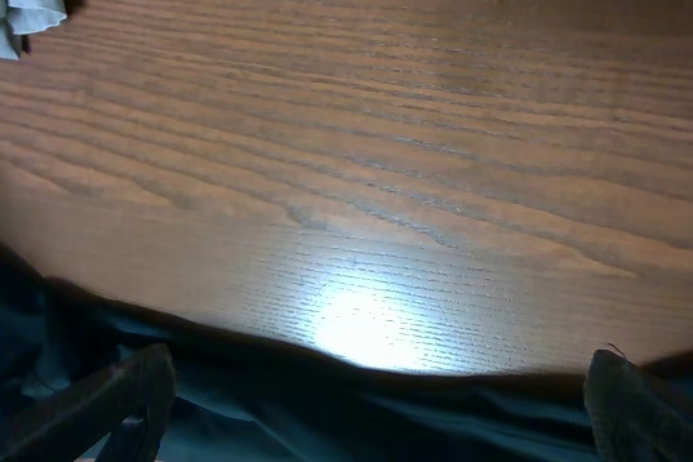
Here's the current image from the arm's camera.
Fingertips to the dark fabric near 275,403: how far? Looks like 21.0 centimeters.
